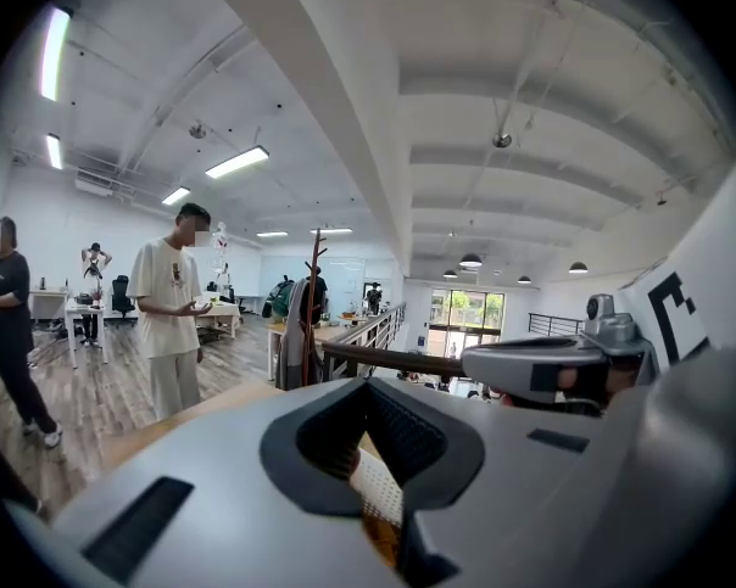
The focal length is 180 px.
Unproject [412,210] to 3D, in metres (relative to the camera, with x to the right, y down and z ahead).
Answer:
(1.069, -2.011, 4.080)

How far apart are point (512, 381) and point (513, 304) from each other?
7.261m

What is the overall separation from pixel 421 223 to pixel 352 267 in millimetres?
2295

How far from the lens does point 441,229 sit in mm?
4826

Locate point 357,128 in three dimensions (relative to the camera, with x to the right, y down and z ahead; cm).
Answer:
(-4.8, -82.7, 72.1)

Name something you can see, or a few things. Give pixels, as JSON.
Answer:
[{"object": "white wall", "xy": [110, 225]}]

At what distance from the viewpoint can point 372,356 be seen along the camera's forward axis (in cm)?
89.4

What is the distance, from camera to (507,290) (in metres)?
5.389

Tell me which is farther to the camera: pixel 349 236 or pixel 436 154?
pixel 349 236

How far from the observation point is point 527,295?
5.328 meters

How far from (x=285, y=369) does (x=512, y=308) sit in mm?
6971

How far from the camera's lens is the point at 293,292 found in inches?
47.60

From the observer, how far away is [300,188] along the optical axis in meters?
3.615

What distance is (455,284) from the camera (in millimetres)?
5750

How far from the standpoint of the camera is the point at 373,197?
57.24 inches

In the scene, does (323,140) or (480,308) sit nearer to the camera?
(323,140)

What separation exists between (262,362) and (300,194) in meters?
3.716

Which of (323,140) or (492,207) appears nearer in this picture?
(323,140)
